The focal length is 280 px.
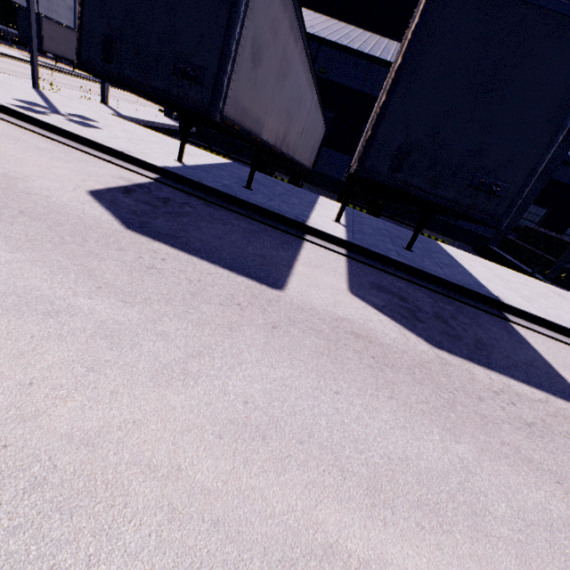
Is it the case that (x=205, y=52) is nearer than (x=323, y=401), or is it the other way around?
(x=323, y=401)

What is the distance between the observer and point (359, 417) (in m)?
2.66

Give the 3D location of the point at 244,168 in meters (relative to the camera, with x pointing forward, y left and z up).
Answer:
(11.42, 1.62, 4.66)

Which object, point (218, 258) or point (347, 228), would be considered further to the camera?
point (347, 228)

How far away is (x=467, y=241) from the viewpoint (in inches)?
752

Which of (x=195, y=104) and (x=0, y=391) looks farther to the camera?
(x=195, y=104)

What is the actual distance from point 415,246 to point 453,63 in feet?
18.8

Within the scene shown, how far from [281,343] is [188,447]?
1489 mm

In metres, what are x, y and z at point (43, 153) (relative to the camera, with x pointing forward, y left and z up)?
(6.06, 5.14, 2.79)

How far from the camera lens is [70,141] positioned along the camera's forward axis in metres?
7.33

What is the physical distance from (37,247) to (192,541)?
3444 mm

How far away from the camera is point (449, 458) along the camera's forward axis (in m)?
2.59

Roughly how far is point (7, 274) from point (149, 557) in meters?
2.82

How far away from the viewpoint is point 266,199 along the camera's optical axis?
803 cm

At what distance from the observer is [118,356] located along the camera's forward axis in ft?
7.80

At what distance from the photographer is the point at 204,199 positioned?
688cm

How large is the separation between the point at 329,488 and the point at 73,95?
18735 mm

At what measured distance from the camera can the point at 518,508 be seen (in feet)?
7.77

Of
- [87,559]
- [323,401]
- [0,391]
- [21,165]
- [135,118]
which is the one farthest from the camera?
[135,118]

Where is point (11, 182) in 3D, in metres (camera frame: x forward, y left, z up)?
(4.45, 4.28, 1.61)

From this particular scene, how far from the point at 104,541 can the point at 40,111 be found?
1114cm

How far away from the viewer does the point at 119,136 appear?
8859 mm

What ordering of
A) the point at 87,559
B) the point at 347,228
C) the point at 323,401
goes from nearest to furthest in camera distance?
the point at 87,559 → the point at 323,401 → the point at 347,228
